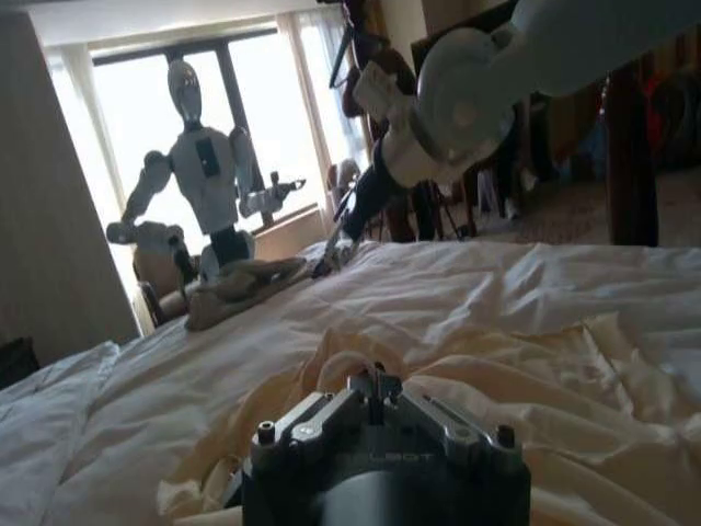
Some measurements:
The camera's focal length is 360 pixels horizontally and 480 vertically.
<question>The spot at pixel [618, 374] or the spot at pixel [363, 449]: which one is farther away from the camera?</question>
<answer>spot at pixel [618, 374]</answer>
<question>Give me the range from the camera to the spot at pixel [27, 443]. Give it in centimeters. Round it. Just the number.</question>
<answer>74</answer>
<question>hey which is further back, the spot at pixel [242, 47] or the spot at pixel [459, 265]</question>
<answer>spot at pixel [242, 47]</answer>
